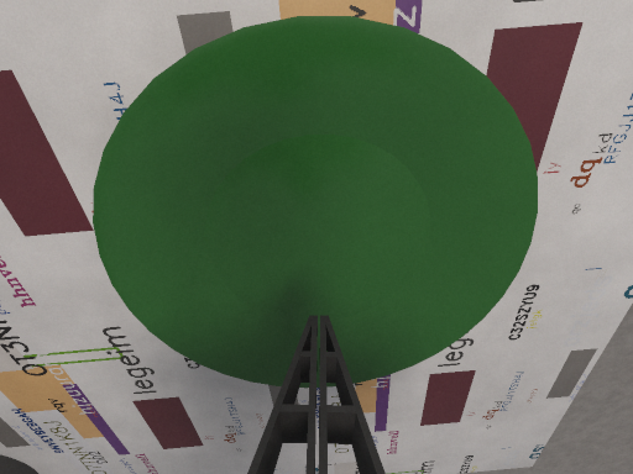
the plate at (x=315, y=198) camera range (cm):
17.2
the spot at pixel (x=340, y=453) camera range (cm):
33.0
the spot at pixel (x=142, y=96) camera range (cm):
12.6
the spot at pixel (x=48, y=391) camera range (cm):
25.3
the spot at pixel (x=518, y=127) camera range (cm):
14.0
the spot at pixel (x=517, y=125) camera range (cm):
14.0
